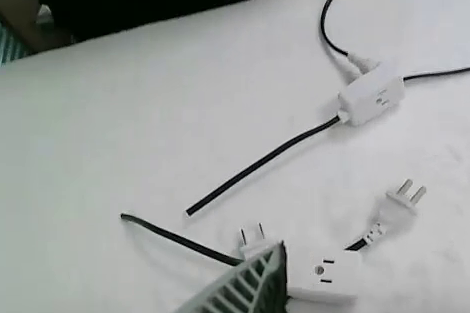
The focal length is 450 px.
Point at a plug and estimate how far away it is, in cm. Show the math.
Position in the image: (377, 91)
Edges: (339, 113), (401, 76)
Apparent size = sqrt((401 - 339)^2 + (113 - 76)^2) = 72 px
Actual size: about 4.9 cm
Depth = focal length * actual size / apparent size = 450 * 4.9 / 72 = 30.6 cm
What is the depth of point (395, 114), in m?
0.315
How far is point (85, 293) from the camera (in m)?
0.279
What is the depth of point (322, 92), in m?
0.330
